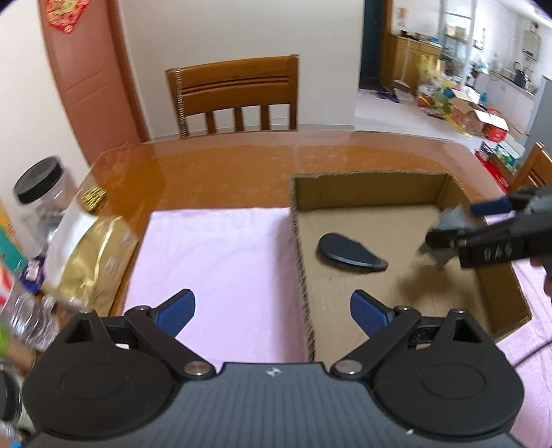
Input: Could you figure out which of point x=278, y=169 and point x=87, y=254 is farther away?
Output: point x=278, y=169
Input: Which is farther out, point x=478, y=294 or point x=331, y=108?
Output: point x=331, y=108
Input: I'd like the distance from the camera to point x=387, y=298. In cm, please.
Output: 26.0
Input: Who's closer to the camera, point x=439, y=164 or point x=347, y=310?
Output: point x=347, y=310
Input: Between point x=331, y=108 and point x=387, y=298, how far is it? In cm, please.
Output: 201.6
